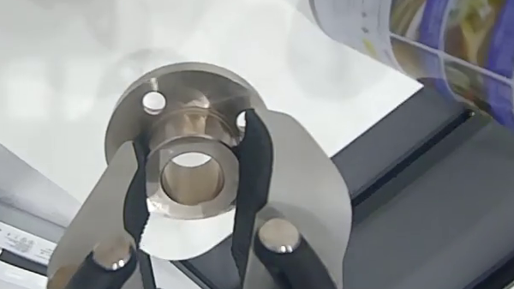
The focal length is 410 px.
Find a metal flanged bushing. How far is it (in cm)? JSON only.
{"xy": [182, 108], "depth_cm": 12.7}
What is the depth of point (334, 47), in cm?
20.6
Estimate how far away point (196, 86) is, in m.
0.125
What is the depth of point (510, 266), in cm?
70.8
